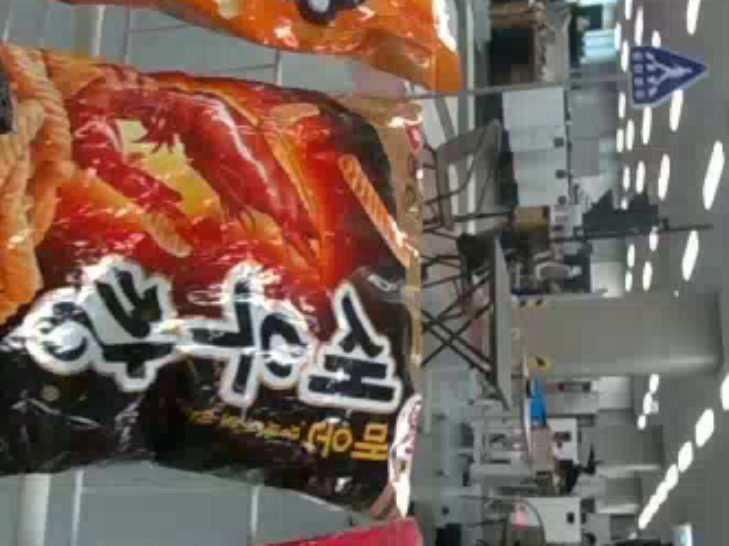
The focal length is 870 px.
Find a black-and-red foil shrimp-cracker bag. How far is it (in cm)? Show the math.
Location: (168, 271)
Edges: (91, 463), (94, 62)
Apparent size = √((94 - 91)² + (463 - 62)²) = 401 px
True size ≈ 13.2 cm
Distance from the camera = focal length · true size / apparent size = 870 · 13.2 / 401 = 28.6 cm
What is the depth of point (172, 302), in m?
0.28
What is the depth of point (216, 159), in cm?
29.0
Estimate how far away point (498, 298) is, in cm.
406.6
